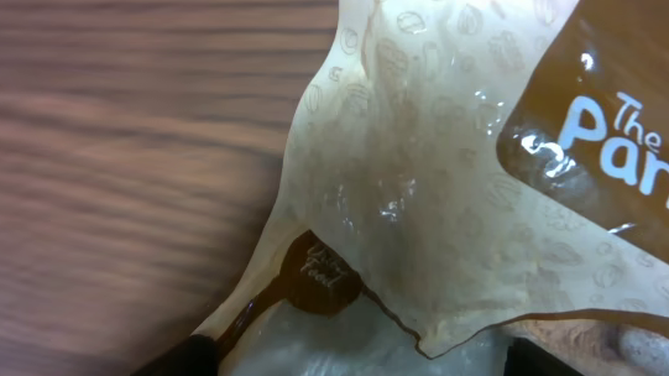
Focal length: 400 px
**Question:** Should the gripper go up or down in the onboard camera view so it's aimed squarely at the packet near [522, 152]?
**Answer:** Nudge it up.

**Question:** How far forward along the tool axis does the packet near [522, 152] sit relative to the gripper's fingertips? Roughly is fine.
**Answer:** It's 1 inch.

**Question:** Operator check: the packet near [522, 152] left or right of TCP?
**Answer:** Confirmed: right.

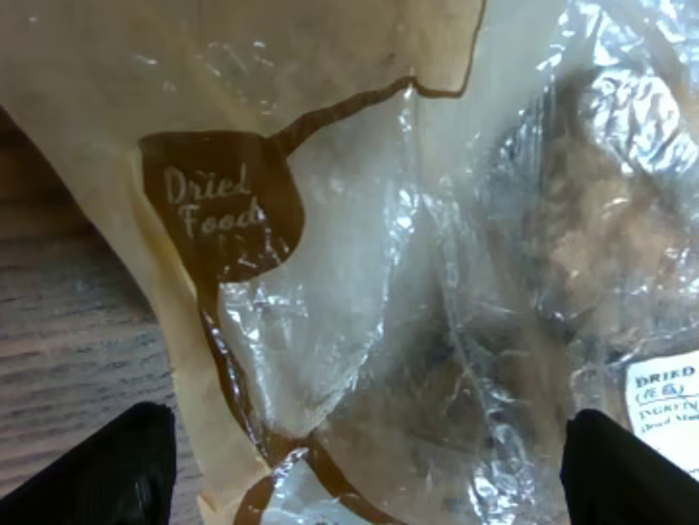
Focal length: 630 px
**Question:** Should the gripper go up or down in the onboard camera view so it's aimed squarely at the bag near [442, 126]?
**Answer:** Nudge it up.

**Question:** Operator check: the bag near [442, 126] left or right of TCP?
**Answer:** Confirmed: right.

